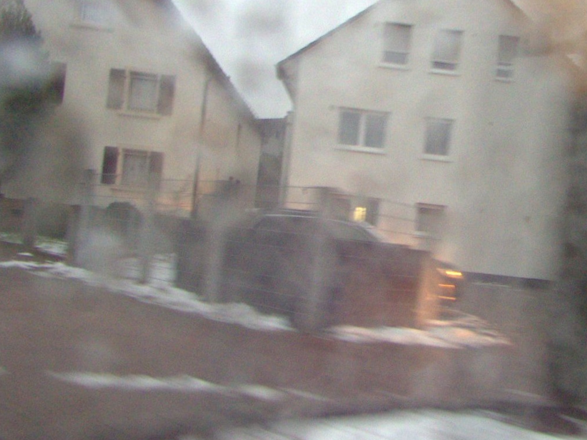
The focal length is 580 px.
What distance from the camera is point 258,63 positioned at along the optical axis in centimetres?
315

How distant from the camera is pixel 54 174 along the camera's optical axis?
20.0m

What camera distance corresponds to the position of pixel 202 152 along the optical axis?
21581mm

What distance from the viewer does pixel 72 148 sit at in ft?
69.7

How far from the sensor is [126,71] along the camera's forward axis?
21222 millimetres

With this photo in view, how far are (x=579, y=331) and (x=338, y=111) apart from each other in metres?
16.5

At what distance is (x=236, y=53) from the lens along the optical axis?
3.12 metres

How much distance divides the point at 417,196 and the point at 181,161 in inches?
326

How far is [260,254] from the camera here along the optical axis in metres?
3.09

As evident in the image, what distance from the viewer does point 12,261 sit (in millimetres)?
11812

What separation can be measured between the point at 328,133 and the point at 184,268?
1149cm

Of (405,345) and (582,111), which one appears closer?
(582,111)

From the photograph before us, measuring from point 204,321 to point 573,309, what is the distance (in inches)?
200

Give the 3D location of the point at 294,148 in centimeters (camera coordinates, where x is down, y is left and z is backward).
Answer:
(-234, -7, -1996)

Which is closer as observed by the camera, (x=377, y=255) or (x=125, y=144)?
(x=377, y=255)

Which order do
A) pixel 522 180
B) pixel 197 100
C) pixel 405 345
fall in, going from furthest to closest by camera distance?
pixel 197 100
pixel 405 345
pixel 522 180

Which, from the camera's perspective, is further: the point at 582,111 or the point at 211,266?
the point at 211,266

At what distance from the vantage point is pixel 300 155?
19.9 meters

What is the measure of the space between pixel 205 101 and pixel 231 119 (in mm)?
4273

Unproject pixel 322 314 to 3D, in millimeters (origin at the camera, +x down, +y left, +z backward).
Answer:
(1156, -378, -7338)

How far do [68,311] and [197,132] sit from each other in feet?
45.9

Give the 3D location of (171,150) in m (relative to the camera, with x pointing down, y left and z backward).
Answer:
(-2.31, 4.14, -20.90)

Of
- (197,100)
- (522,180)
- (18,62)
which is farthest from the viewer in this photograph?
(197,100)
